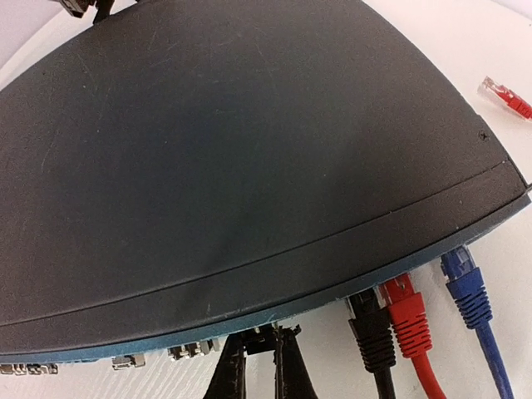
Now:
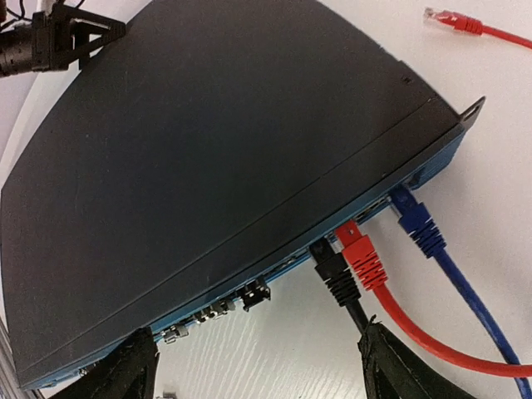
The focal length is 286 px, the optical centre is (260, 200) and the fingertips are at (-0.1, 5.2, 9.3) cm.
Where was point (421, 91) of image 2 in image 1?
[497, 151]
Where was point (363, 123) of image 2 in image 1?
[438, 165]
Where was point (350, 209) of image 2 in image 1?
[415, 259]
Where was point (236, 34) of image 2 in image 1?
[296, 30]
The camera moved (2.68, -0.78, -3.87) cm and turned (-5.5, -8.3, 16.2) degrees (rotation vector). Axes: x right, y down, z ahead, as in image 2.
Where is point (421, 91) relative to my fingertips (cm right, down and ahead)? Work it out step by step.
Same point in image 1: (497, 151)
Lens distortion: too large to triangulate
Estimated depth ≈ 10.4 cm
Right of the camera ≈ 7.0 cm
Down from the camera ≈ -4.7 cm
From the fingertips = (right, down, depth) − fingertips = (7.0, -4.7, 10.4) − (-0.1, 5.2, 9.3) = (7.1, -9.9, 1.1) cm
Between the fingers? no
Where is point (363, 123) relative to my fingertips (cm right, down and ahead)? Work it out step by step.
Same point in image 1: (438, 165)
Lens distortion: too large to triangulate
Estimated depth ≈ 11.1 cm
Right of the camera ≈ 4.3 cm
Down from the camera ≈ -3.2 cm
From the fingertips = (right, down, depth) − fingertips = (4.3, -3.2, 11.1) − (-0.1, 5.2, 9.3) = (4.4, -8.4, 1.8) cm
Between the fingers? no
